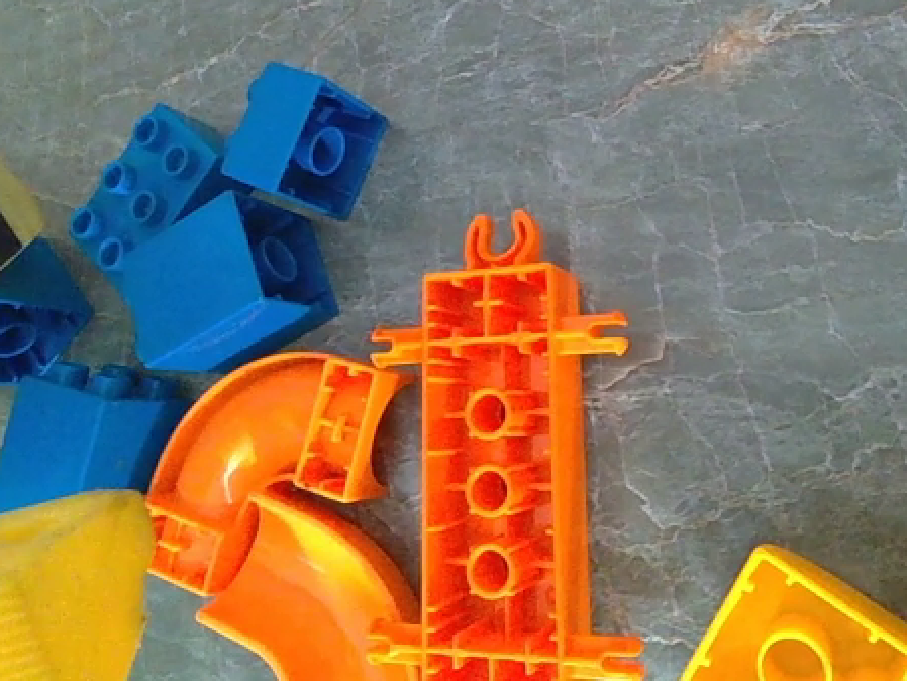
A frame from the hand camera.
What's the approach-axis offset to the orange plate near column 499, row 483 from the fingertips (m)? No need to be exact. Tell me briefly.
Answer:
The orange plate near column 499, row 483 is 0.06 m ahead.
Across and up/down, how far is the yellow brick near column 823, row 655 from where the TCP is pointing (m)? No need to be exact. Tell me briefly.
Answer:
Roughly 0.05 m right and 0.06 m down.
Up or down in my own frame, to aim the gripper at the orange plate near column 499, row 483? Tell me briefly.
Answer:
It's down in the gripper's frame.
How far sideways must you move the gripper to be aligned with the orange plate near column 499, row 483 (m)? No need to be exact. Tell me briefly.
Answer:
My estimate is 0.01 m left.
